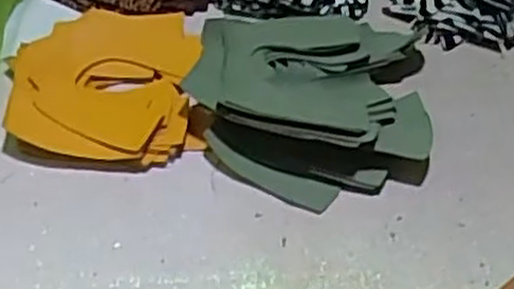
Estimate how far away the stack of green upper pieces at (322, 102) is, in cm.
69.8
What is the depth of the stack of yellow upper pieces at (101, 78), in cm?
71.5
